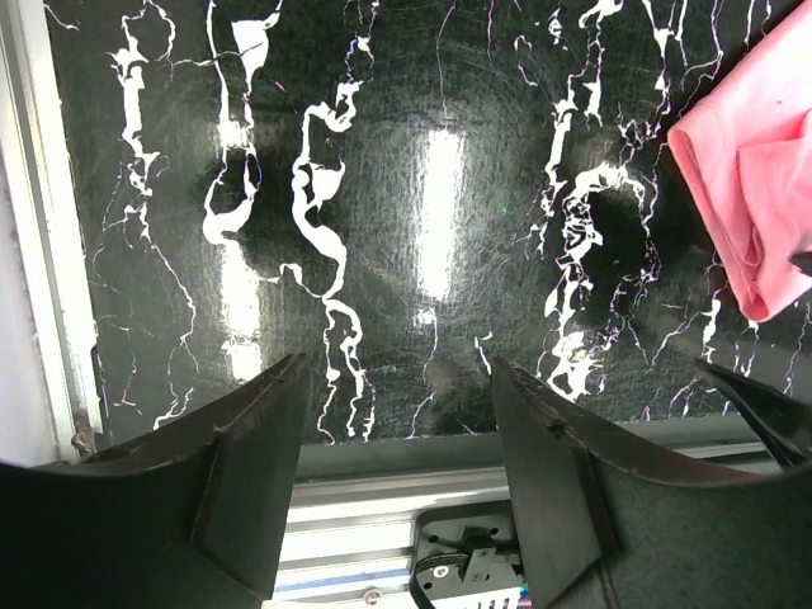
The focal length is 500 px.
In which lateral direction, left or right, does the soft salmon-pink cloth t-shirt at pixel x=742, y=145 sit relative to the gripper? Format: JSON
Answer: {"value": "right"}
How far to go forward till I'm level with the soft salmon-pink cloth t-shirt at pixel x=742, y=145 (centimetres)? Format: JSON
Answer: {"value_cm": 14.7}
